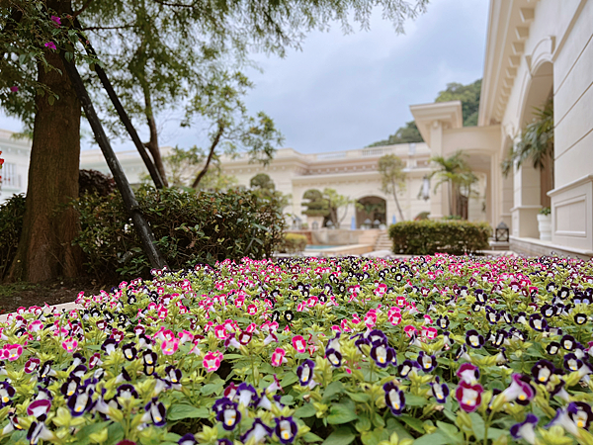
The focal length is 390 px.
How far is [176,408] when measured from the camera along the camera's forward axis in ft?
3.96

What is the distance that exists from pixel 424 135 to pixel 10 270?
16502 millimetres

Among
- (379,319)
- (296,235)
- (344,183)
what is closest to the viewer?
(379,319)

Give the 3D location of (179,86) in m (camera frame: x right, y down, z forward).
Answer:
(-2.18, -2.53, 7.32)

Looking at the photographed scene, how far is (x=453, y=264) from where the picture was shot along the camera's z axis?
12.0ft

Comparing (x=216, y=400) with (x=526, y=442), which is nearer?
(x=526, y=442)

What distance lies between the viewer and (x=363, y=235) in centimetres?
2091

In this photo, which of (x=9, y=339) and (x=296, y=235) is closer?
(x=9, y=339)

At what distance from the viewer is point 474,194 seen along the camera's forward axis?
25.6 meters

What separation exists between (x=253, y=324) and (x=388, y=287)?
52.3 inches

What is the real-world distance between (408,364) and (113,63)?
7709 mm

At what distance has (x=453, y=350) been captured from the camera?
5.11 feet

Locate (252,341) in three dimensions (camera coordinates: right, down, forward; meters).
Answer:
(-0.16, 0.44, 1.47)

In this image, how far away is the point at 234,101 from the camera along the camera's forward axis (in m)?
9.21

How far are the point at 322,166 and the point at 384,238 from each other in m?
14.8

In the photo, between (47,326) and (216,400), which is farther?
(47,326)

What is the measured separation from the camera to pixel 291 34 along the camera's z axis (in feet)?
21.0

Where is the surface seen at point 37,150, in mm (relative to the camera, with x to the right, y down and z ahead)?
(-3187, -880, 4832)

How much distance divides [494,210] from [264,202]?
1548 centimetres

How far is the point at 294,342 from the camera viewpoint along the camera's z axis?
4.87ft

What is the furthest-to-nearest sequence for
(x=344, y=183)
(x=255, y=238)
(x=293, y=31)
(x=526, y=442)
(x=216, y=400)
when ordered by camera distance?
1. (x=344, y=183)
2. (x=293, y=31)
3. (x=255, y=238)
4. (x=216, y=400)
5. (x=526, y=442)

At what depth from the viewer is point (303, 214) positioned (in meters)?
29.7

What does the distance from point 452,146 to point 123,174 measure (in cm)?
1463
